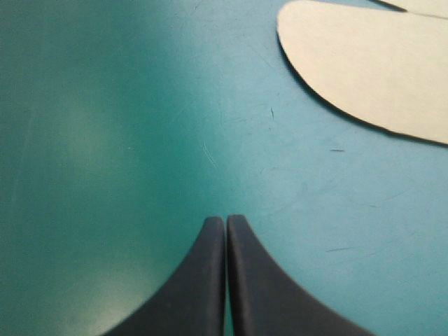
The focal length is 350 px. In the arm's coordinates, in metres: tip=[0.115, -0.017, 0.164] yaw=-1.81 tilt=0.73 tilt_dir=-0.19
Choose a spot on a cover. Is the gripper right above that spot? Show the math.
Cover: at (371, 70)
Where the gripper would land: (233, 261)
Error right in the image ≈ 0.105 m
Error up in the image ≈ 0.130 m
Image right, in the arm's axes = (cos(yaw), sin(yaw)) = (cos(-1.81), sin(-1.81)) = (-0.237, -0.972)
Image up, in the arm's axes = (-sin(yaw), cos(yaw)) = (0.972, -0.237)
Move = error right × image right + error up × image up = 0.105 × (-0.237, -0.972) + 0.130 × (0.972, -0.237) = (0.101, -0.133) m
Goal = tip + move = (0.115, -0.017) + (0.101, -0.133) = (0.216, -0.150) m
Distance to move = √(0.101² + (-0.133)²) = 0.167 m
Lined up (within 0.02 m)? 0.167 ≥ 0.02, so no
